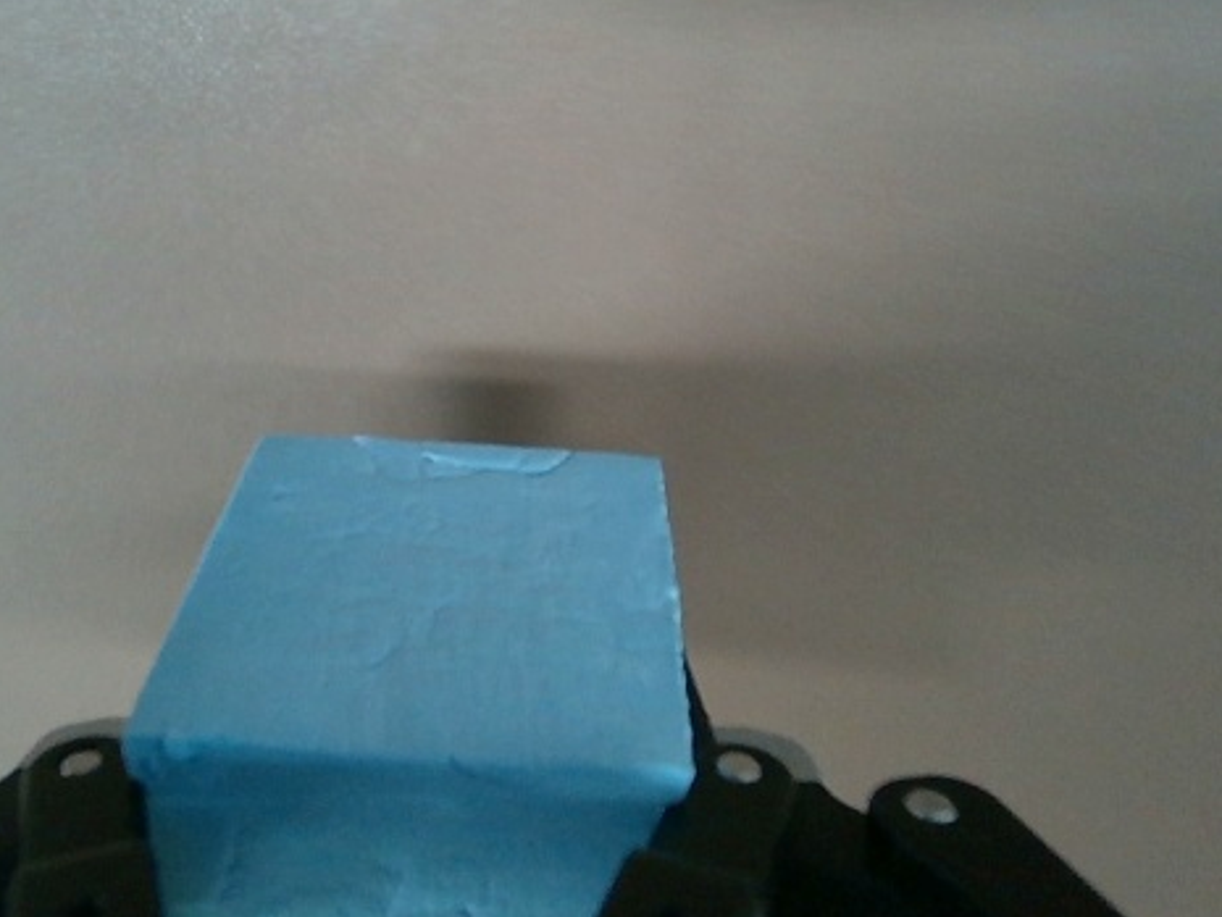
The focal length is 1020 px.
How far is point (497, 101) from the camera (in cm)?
17.5
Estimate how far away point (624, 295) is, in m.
0.18
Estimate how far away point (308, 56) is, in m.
0.18
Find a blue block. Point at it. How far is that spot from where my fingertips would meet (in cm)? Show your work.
Where the fingertips would meet: at (441, 709), depth ~ 16.4 cm
Blue block: at (411, 721), depth ~ 11.1 cm
Ahead = object depth - fingertip depth = 11.1 - 16.4 = -5.3 cm
Right of the fingertips ~ 0.0 cm
Down from the fingertips ~ -1.9 cm
Distance = sqrt(ahead**2 + right**2 + down**2) = sqrt((-5.3)**2 + 0.0**2 + (-1.9)**2) = 5.6 cm
